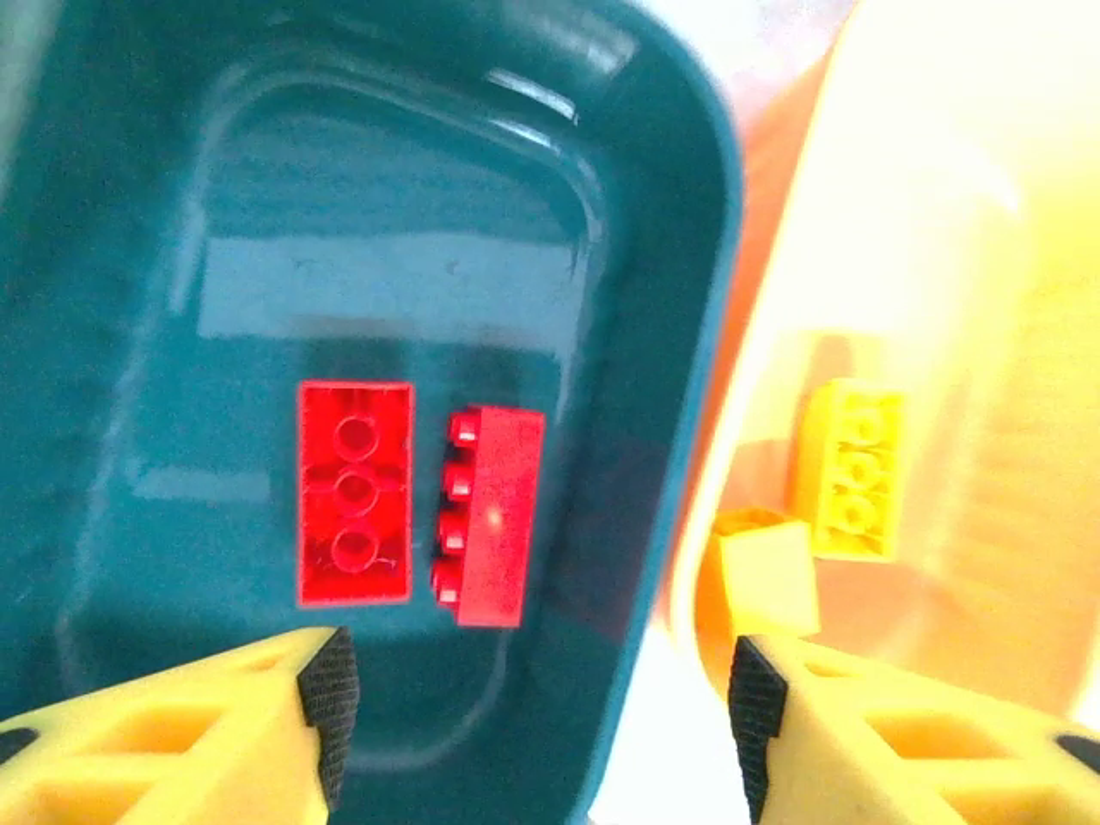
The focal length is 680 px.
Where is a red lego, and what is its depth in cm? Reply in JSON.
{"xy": [353, 425], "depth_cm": 19.5}
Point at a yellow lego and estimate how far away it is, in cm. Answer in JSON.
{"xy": [849, 437], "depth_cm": 24.3}
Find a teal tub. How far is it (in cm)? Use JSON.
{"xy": [468, 198], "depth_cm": 22.3}
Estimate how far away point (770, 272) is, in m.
0.18
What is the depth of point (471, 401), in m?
0.23
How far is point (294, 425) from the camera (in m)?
0.21
